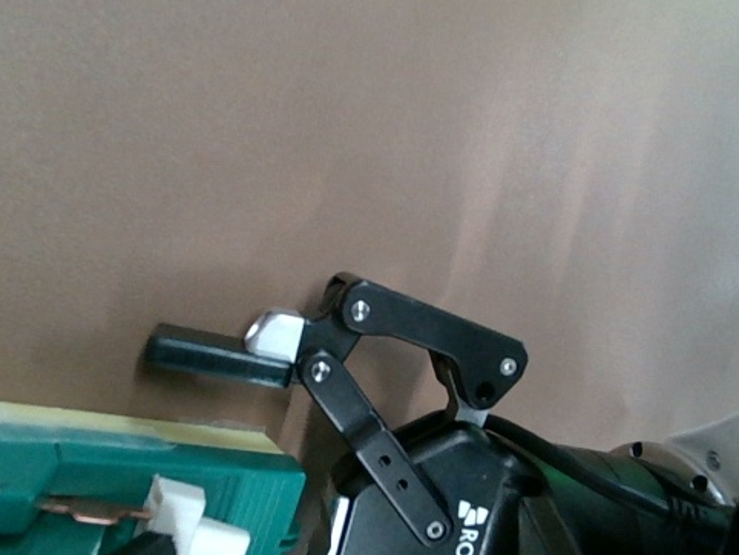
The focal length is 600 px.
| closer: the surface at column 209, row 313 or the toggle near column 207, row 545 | toggle near column 207, row 545 |
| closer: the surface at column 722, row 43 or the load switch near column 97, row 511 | load switch near column 97, row 511 |
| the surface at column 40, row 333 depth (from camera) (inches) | 6.0 |
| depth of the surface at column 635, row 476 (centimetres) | 17.0 |
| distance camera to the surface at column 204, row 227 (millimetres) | 173 |
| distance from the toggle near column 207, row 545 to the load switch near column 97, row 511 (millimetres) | 26 |
